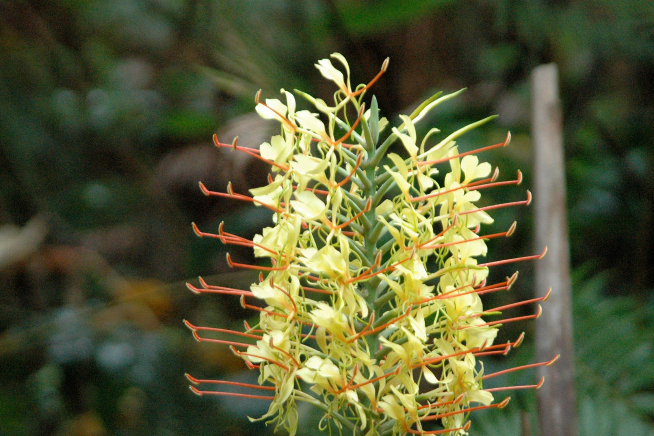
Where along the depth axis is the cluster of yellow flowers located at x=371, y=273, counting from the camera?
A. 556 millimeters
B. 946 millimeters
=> A. 556 millimeters
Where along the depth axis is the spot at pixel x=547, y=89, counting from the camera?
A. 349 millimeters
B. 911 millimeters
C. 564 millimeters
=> B. 911 millimeters
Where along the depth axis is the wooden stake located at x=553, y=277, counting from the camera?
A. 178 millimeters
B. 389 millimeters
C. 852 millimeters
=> C. 852 millimeters
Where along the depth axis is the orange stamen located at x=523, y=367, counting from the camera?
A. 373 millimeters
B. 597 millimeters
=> B. 597 millimeters
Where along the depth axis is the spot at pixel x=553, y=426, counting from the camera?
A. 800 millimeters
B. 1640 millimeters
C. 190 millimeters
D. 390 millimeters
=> A. 800 millimeters
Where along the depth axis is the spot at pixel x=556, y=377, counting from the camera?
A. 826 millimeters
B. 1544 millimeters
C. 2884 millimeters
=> A. 826 millimeters
